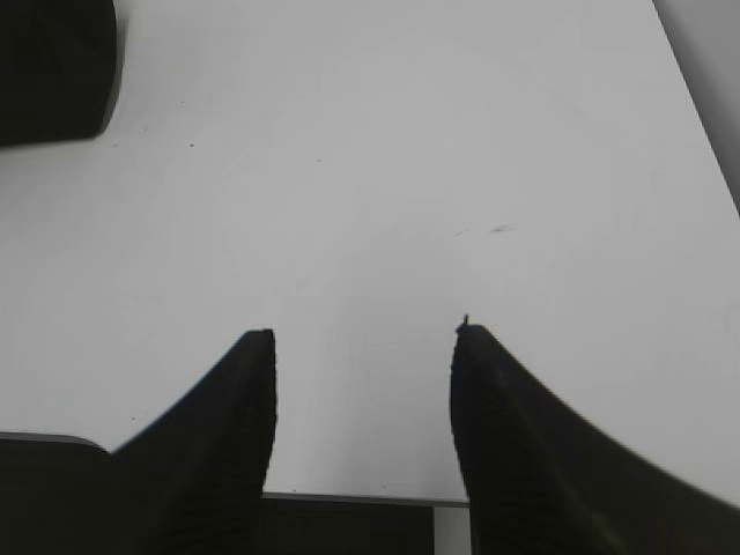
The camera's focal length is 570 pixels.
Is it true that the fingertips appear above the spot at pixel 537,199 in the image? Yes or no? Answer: No.
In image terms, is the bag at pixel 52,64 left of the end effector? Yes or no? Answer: Yes.
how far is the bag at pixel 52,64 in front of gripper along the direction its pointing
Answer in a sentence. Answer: The axial distance from the jaws to the bag at pixel 52,64 is 21.4 centimeters.
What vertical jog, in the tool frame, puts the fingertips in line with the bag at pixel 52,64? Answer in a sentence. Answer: The up/down move of the end effector in its own frame that lines it up with the bag at pixel 52,64 is 4.2 centimeters up.
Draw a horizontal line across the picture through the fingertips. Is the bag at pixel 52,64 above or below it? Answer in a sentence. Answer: The bag at pixel 52,64 appears above the fingertips in the picture.
